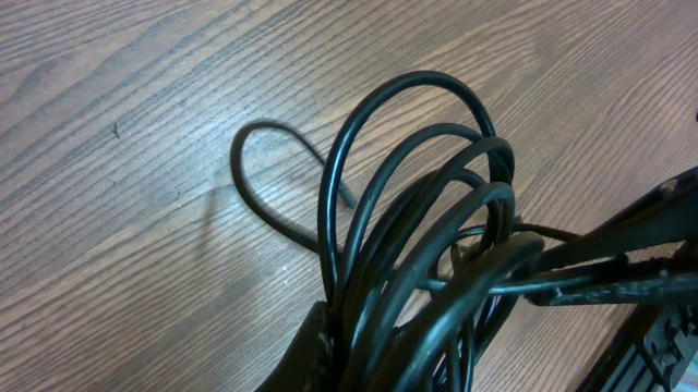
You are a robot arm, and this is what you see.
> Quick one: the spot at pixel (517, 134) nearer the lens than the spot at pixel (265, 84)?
no
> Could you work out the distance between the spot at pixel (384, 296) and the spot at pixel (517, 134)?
~34.5 centimeters
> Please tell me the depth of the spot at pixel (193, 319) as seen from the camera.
~24.4 centimeters
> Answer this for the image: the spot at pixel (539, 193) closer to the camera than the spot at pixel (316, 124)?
no
